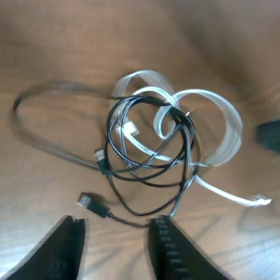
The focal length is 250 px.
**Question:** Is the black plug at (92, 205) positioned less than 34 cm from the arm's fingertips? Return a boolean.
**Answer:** True

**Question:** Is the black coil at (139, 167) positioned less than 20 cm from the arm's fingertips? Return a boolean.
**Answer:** False

